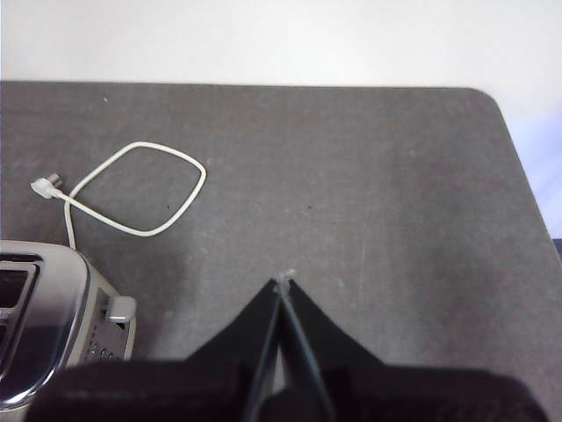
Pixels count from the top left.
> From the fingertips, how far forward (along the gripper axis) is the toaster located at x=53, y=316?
7.1in.
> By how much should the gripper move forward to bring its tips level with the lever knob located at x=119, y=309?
8.9in.
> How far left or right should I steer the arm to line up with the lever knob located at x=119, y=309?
6.7in to the left.
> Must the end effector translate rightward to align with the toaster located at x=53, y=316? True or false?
False.
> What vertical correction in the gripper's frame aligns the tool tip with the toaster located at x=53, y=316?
5.7in down.
